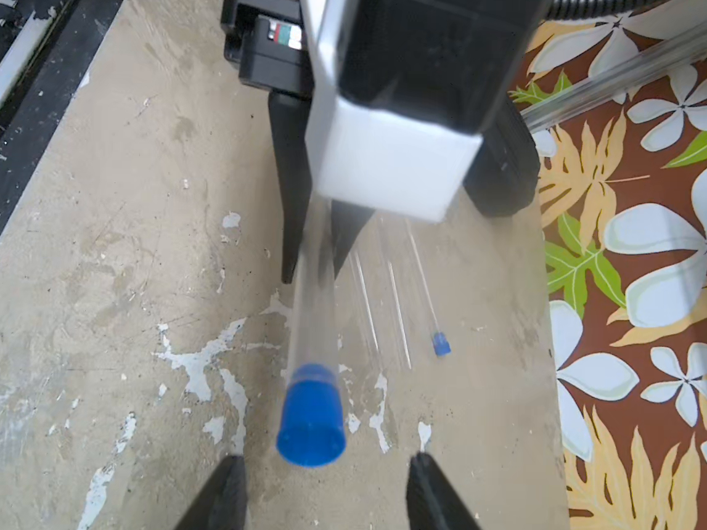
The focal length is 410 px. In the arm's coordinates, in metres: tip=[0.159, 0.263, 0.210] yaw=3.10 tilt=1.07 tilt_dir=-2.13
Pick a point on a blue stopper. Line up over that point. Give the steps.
Blue stopper: at (310, 450)
Going straight down, the gripper lands at: (318, 477)
Gap right in the image ≈ -0.003 m
Gap up in the image ≈ 0.005 m
Image right, in the arm's axes = (cos(yaw), sin(yaw)) = (cos(3.10), sin(3.10)) = (-0.999, 0.042)
Image up, in the arm's axes = (-sin(yaw), cos(yaw)) = (-0.042, -0.999)
Move = gap right × image right + gap up × image up = -0.003 × (-0.999, 0.042) + 0.005 × (-0.042, -0.999) = (0.003, -0.005) m
Goal = tip + move = (0.159, 0.263) + (0.003, -0.005) = (0.162, 0.258) m
Length of the move = √(0.003² + (-0.005)²) = 0.006 m
Already lined up (within 0.02 m)? 0.006 < 0.02, so yes
